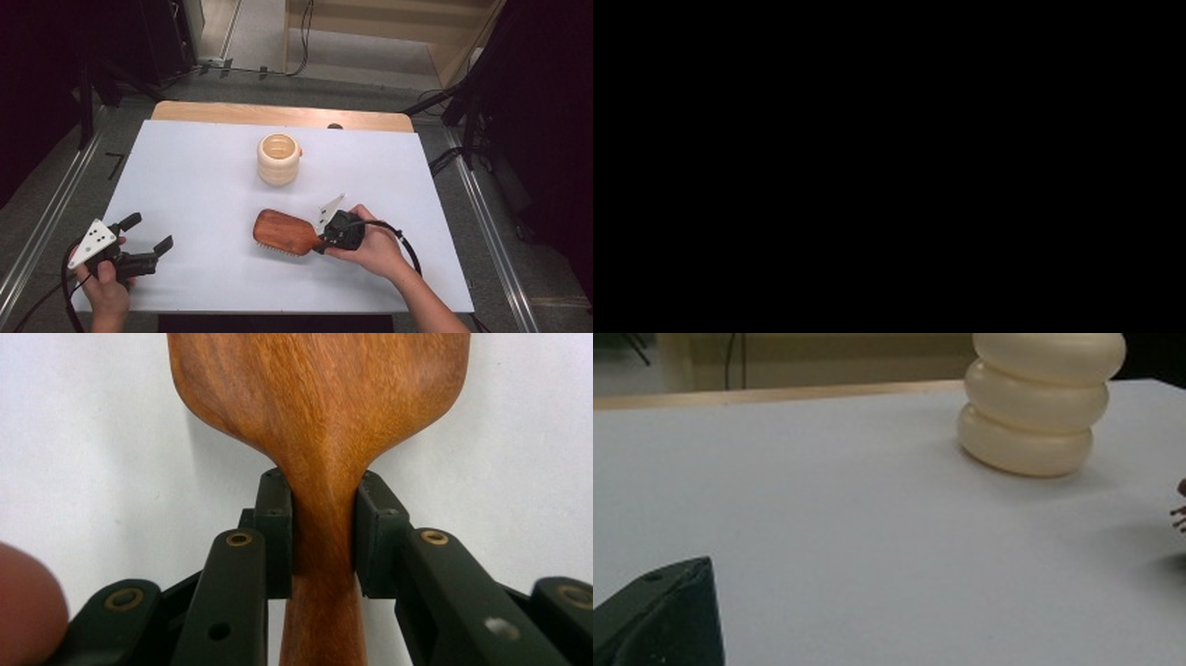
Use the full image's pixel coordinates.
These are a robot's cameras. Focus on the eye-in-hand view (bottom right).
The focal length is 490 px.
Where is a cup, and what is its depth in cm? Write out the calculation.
Location: (1038, 390)
Edge pixels: (967, 380), (1106, 405)
Apparent size = sqrt((1106 - 967)^2 + (405 - 380)^2) = 141 px
True size ≈ 9.7 cm
Distance from the camera = focal length * true size / apparent size = 490 * 9.7 / 141 = 33.7 cm
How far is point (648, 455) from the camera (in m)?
0.31
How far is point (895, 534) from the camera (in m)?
0.27
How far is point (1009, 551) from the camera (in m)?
0.27
